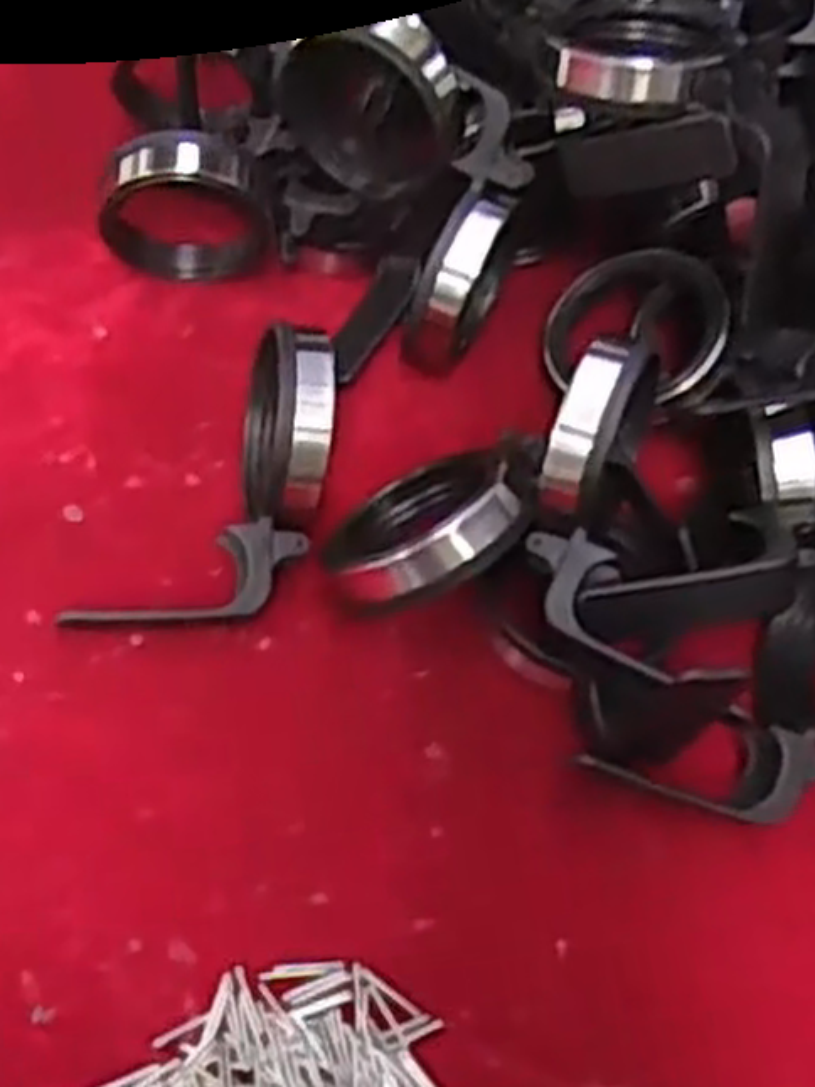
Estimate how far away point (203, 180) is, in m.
0.51
